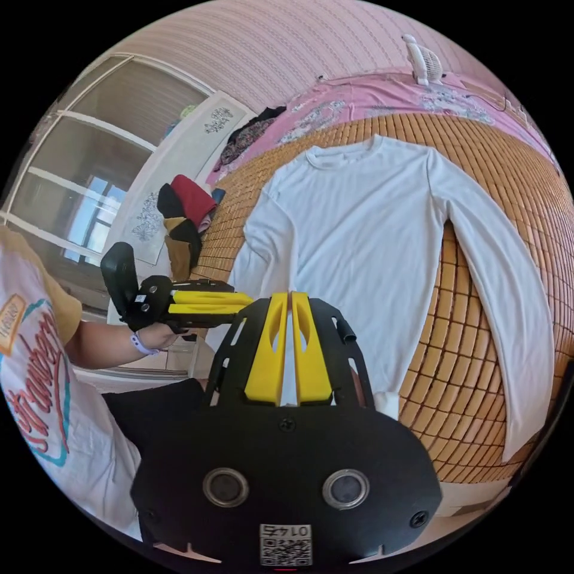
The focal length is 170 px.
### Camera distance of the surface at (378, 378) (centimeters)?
Around 18.5 centimeters.

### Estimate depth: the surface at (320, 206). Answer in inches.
Around 12.4 inches.

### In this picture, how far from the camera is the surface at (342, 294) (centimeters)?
Around 24.6 centimeters.

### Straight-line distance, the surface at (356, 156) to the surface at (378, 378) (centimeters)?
Around 42.9 centimeters.

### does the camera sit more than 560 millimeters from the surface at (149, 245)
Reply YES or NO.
YES.

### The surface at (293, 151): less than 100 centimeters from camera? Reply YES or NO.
YES.

